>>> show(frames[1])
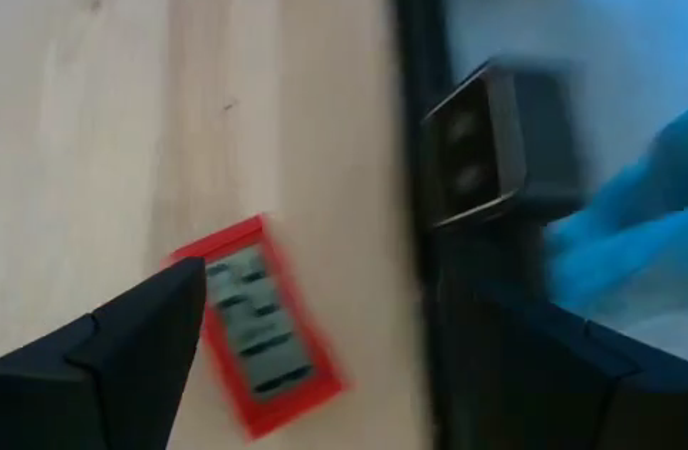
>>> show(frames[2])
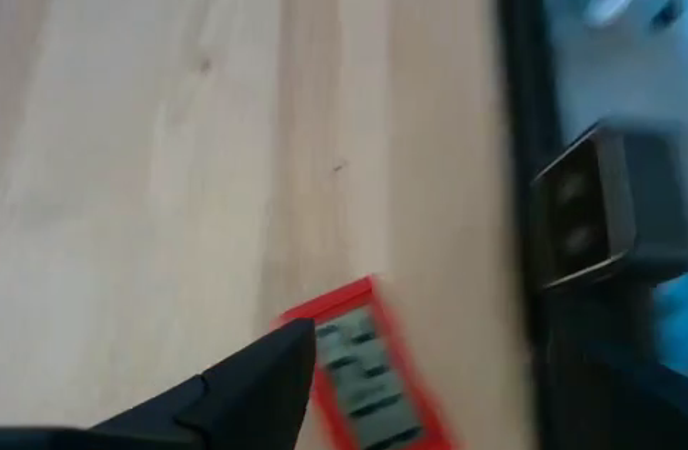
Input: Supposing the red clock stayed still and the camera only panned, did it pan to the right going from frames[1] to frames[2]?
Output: no
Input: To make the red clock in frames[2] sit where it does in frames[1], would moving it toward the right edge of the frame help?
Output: no
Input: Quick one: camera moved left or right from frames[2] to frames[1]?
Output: right
